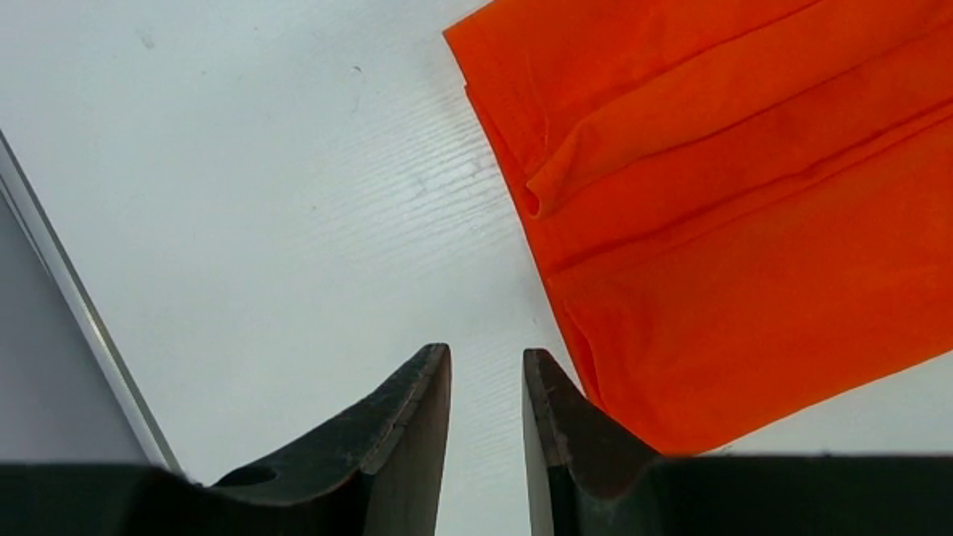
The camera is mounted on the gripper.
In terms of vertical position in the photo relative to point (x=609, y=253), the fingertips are further down.
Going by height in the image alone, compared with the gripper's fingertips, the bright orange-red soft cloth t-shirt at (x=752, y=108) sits higher.
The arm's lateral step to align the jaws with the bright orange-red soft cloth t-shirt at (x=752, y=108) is 11.0 cm right.
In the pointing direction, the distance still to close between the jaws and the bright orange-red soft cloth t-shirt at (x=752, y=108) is 15.1 cm.
